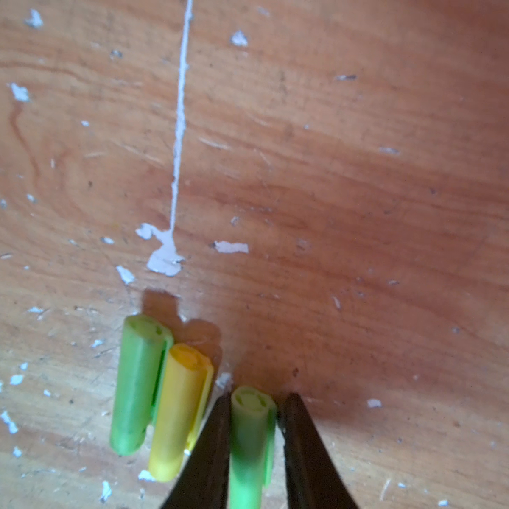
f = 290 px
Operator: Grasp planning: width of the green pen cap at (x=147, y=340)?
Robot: About 13 mm
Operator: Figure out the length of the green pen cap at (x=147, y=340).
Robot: About 42 mm
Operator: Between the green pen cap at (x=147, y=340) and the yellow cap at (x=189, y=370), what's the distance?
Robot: About 15 mm
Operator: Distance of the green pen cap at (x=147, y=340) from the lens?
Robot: About 83 mm
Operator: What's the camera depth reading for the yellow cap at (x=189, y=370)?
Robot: About 83 mm
